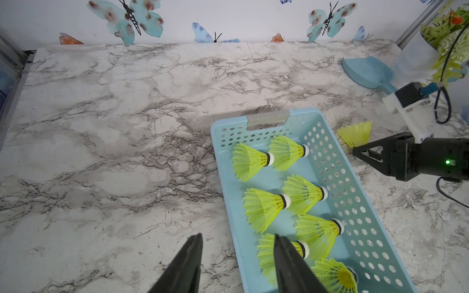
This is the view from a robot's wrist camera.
(1) am I lined up on the near-end shuttlecock located at column 250, row 160 to within 3cm
Solution: Nope
(2) What's the range from the camera to the near-end shuttlecock located at column 250, row 160 (cm)? Leave out the unit.
Solution: 29.2
